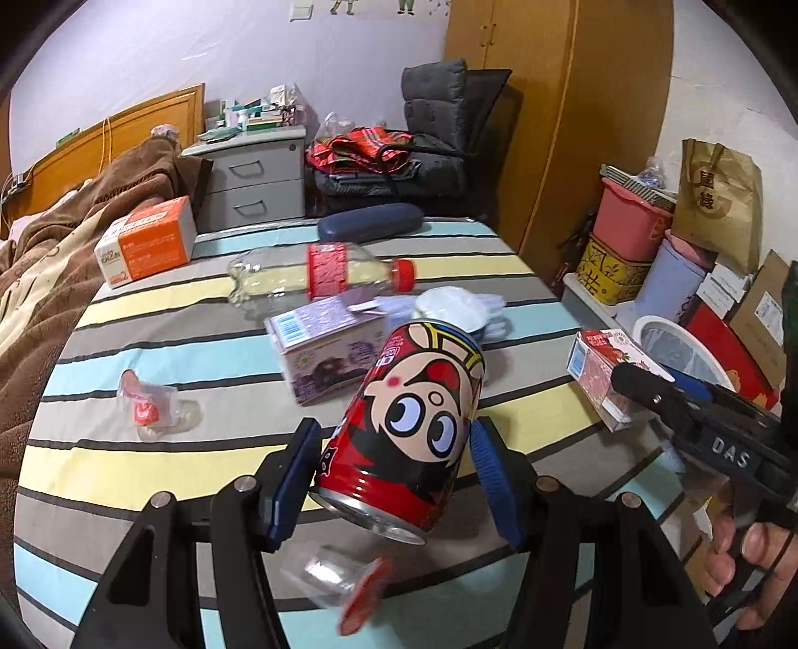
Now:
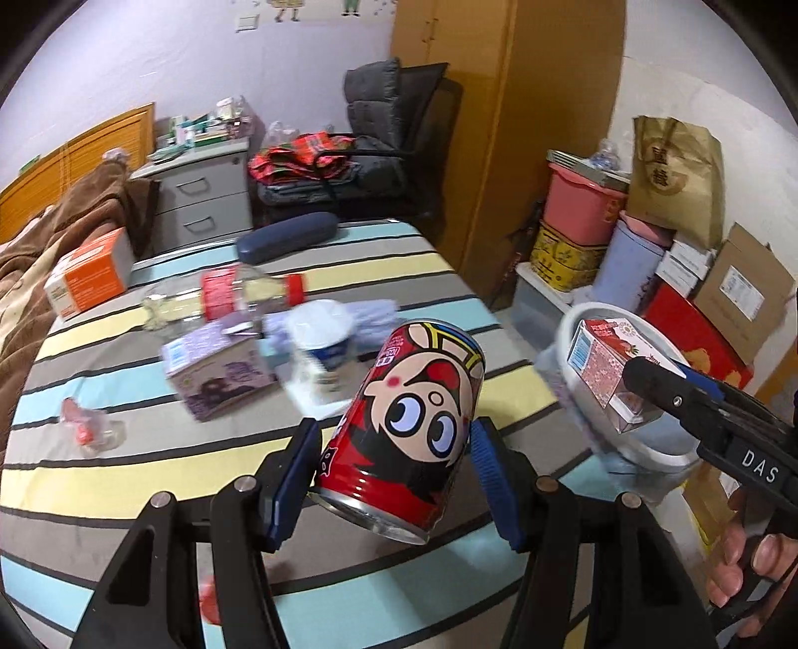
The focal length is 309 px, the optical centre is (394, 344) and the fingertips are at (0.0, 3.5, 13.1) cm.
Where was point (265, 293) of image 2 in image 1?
[367, 276]
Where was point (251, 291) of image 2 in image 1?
[352, 272]
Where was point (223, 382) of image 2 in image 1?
[340, 363]
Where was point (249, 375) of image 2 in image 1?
[369, 357]
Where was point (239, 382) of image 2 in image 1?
[357, 364]
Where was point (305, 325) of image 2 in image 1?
[443, 311]
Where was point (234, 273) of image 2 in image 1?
[342, 250]
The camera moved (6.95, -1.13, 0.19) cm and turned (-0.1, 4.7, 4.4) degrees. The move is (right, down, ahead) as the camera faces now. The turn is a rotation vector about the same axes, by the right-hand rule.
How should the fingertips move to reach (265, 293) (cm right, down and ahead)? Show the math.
In image 1: (367, 276)
Lens distortion: too large to triangulate
Depth by eye ≈ 24.3 cm
Right of the camera ≈ -11.0 cm
Down from the camera ≈ -4.3 cm
From the fingertips = (right, down, depth) − fingertips = (-11.0, -4.3, 24.3) − (0.0, 3.5, 13.1) = (-11.0, -7.8, 11.2) cm
Is that point where the fingertips would close? no
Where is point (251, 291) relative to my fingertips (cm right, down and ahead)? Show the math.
In image 1: (352, 272)
Lens distortion: too large to triangulate
Depth by eye ≈ 23.5 cm
Right of the camera ≈ -12.0 cm
Down from the camera ≈ -4.5 cm
From the fingertips = (right, down, depth) − fingertips = (-12.0, -4.5, 23.5) − (0.0, 3.5, 13.1) = (-12.0, -8.0, 10.4) cm
Is that point where the fingertips would close? no
